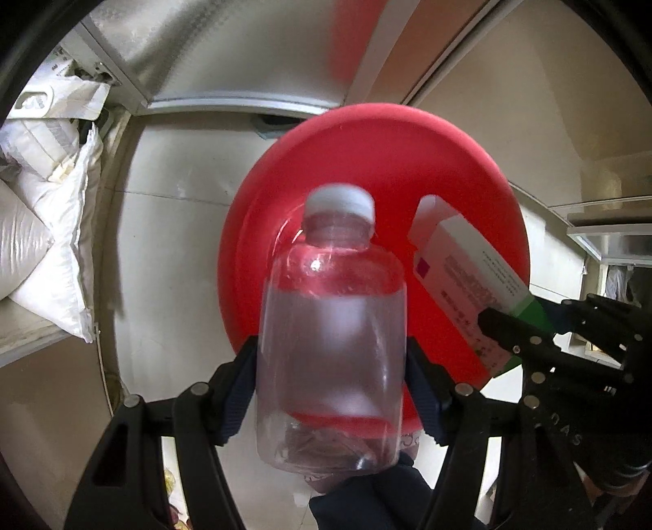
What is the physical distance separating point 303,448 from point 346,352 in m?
0.042

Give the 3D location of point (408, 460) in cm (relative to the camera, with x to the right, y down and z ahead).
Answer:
(12.1, 29.0, 28.8)

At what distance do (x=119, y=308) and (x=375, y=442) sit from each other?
0.368m

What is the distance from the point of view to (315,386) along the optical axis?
8.3cm

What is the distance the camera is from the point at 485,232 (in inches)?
6.35

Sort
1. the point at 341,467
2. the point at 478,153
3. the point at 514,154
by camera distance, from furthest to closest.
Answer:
the point at 514,154
the point at 478,153
the point at 341,467

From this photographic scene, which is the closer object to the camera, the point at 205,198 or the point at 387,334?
the point at 387,334

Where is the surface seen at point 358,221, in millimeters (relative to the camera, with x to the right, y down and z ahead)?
(12, -21, 103)

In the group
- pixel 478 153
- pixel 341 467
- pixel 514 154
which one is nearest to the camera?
pixel 341 467

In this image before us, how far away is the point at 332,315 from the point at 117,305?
353 mm

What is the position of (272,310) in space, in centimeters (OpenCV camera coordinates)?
(-2.2, 1.5, 9.3)

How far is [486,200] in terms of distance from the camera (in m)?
0.147

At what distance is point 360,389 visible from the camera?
8.3cm

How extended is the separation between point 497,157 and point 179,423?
1.380 feet

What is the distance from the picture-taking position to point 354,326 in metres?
0.088

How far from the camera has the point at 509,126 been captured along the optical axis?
19.2 centimetres

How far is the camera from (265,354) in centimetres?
9.2

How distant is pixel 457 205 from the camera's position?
0.168 m

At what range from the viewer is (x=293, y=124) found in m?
0.275

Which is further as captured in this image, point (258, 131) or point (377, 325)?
point (258, 131)

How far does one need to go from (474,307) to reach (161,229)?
0.337 meters
